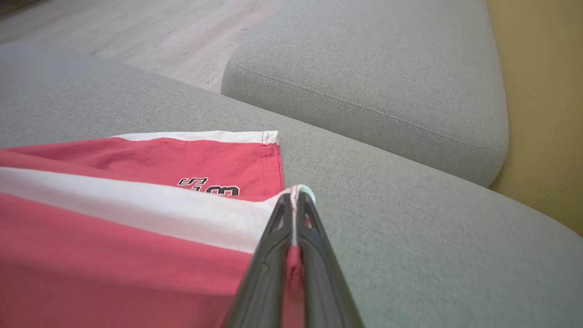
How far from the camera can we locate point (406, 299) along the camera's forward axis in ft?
0.58

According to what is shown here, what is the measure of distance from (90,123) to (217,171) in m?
0.18

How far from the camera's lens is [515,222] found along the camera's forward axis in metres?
0.24

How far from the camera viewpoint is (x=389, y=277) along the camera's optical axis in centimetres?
18.6

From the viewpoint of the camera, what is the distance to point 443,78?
0.40 m

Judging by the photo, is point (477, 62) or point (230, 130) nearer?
point (230, 130)

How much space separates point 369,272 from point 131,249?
0.18 m

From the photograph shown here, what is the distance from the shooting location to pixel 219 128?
0.28 m

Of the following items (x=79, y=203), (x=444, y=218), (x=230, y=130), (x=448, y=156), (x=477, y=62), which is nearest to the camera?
(x=79, y=203)

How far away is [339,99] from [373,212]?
246 millimetres

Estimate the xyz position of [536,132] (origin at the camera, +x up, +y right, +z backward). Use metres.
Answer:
(0.083, 0.409, -0.358)

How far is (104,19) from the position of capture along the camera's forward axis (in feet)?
4.02

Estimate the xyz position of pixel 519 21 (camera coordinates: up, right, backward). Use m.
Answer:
(0.413, 0.582, -0.535)

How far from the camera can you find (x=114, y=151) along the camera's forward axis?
8.74 inches

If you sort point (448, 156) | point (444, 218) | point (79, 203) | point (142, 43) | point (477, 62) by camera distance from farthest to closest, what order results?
point (142, 43)
point (477, 62)
point (448, 156)
point (444, 218)
point (79, 203)

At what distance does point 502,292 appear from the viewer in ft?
0.62

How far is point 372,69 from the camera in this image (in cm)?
40.2

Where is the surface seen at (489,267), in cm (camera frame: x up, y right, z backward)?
(-7.9, 18.3, -20.2)

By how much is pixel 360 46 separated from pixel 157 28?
126.2 centimetres

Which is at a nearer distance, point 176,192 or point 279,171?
point 176,192

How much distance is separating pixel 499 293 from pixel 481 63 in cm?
49.0

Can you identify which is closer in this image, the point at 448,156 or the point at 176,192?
the point at 176,192

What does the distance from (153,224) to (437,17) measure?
0.74m
